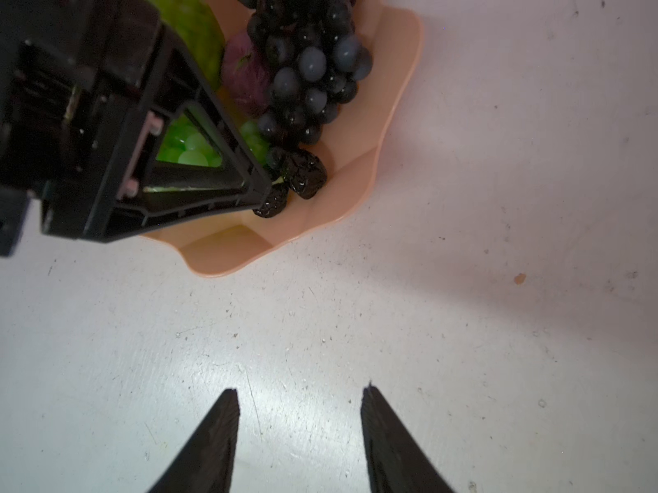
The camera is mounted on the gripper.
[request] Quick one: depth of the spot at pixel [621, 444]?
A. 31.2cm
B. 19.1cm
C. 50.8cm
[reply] B
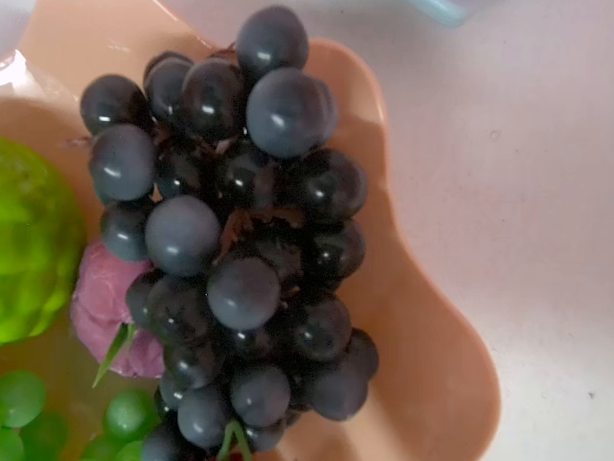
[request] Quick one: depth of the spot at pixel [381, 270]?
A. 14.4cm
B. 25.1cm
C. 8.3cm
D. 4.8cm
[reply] A
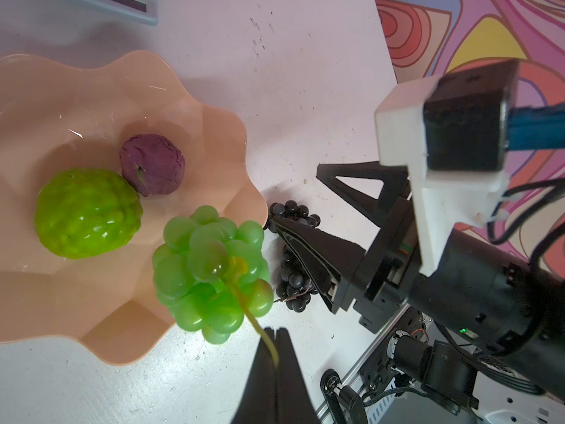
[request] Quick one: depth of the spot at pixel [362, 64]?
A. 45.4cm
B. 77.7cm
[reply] A
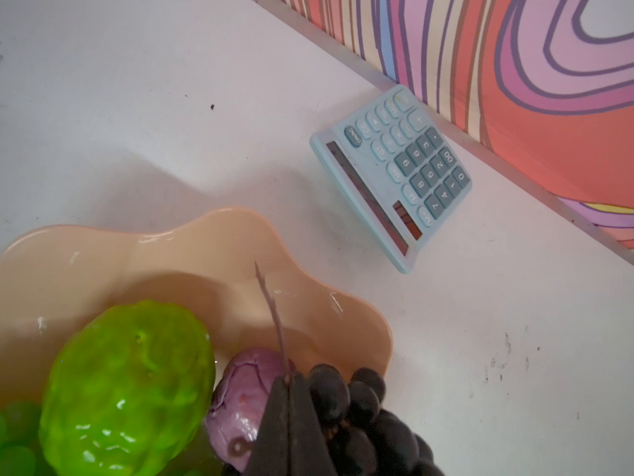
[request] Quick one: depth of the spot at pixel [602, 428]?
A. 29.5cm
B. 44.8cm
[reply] A
